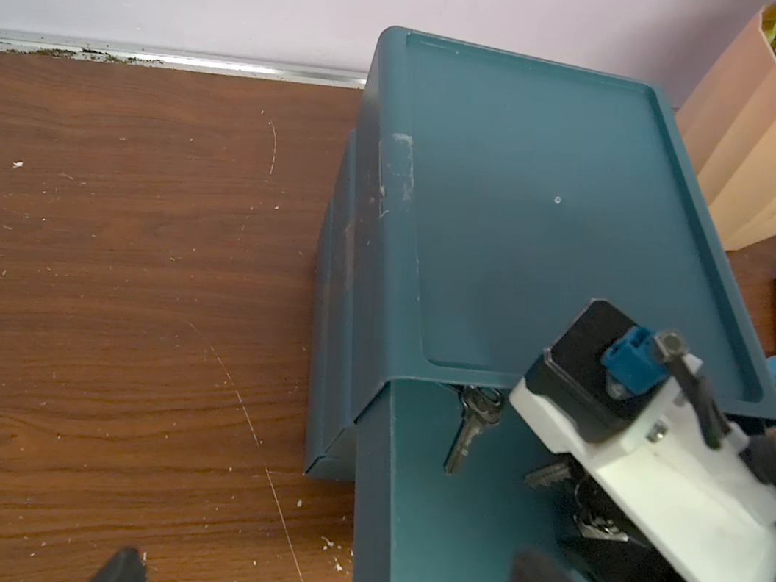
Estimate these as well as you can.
Side offset from my fingertips to the key at (483,403)?
Answer: Right: 2.8 inches
gripper pushed 9 inches where it points... still short of the key at (483,403)?
Answer: Nope
